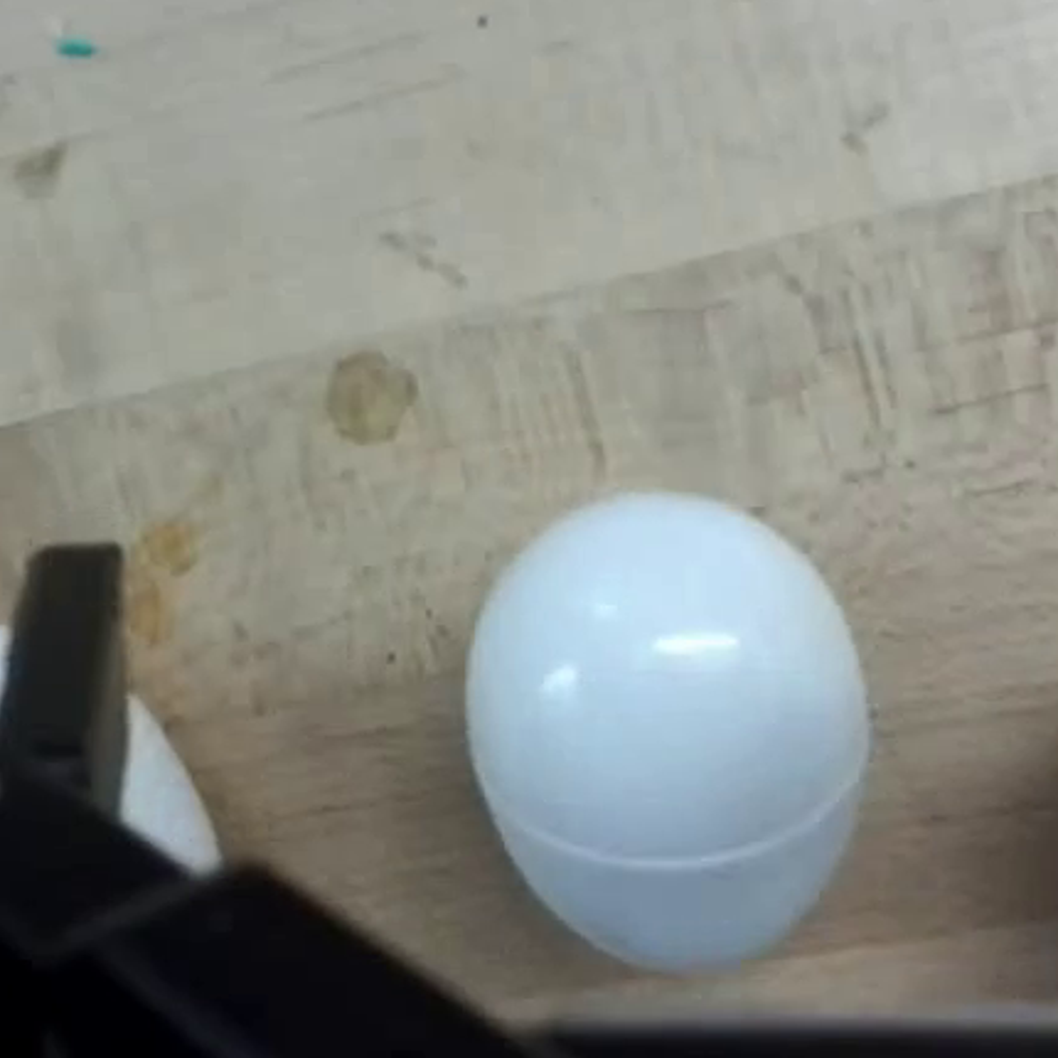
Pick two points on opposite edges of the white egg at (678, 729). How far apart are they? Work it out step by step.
True size ≈ 4.3 cm
Edge pixels: (478, 789), (862, 674)
Apparent size = √((862 − 478)² + (789 − 674)²) = 401 px
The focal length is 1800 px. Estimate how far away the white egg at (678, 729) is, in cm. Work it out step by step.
Depth = focal length × true size ÷ apparent size = 1800 × 4.3 ÷ 401 = 19.3 cm
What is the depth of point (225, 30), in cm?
23.9
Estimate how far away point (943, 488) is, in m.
0.228
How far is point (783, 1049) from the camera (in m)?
0.095
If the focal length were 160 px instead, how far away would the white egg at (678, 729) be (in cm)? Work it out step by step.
Depth = focal length × true size ÷ apparent size = 160 × 4.3 ÷ 401 = 1.7 cm
